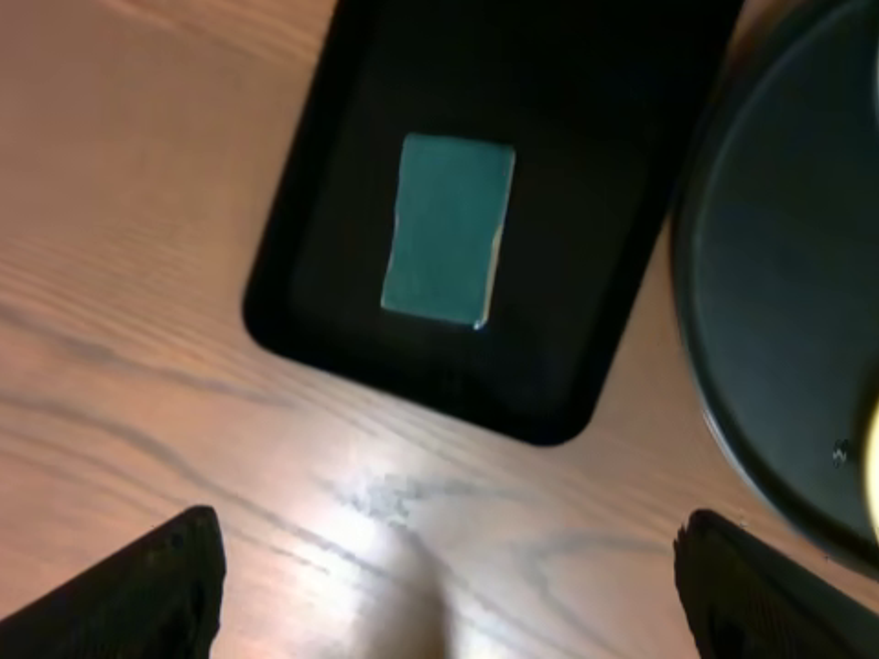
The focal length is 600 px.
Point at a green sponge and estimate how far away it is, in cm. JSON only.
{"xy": [447, 233], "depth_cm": 31.6}
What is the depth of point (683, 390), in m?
0.32
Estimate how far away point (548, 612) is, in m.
0.34
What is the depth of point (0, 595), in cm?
36.2
